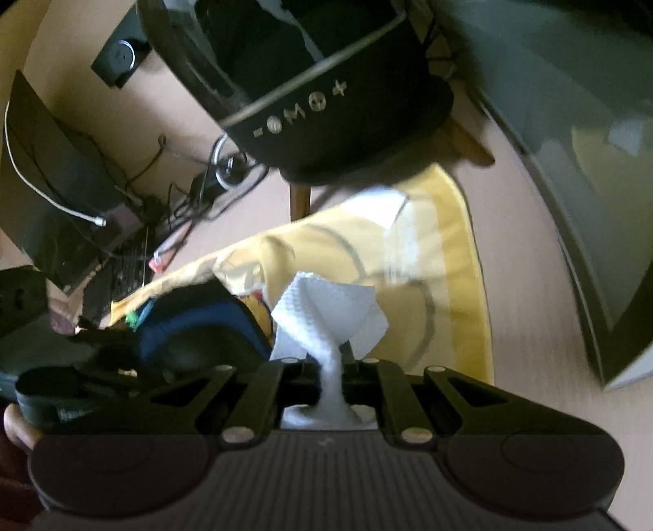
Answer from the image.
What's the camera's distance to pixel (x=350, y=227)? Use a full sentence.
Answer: Looking through the camera, pixel (x=350, y=227) is about 278 millimetres away.
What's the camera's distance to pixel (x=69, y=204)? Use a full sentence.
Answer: Looking through the camera, pixel (x=69, y=204) is about 439 millimetres away.
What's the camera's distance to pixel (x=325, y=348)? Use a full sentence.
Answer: Looking through the camera, pixel (x=325, y=348) is about 113 millimetres away.
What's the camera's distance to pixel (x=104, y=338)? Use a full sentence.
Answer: Looking through the camera, pixel (x=104, y=338) is about 175 millimetres away.
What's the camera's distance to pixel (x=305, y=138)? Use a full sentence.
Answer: Looking through the camera, pixel (x=305, y=138) is about 206 millimetres away.
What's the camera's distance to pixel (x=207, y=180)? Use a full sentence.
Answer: Looking through the camera, pixel (x=207, y=180) is about 520 millimetres away.
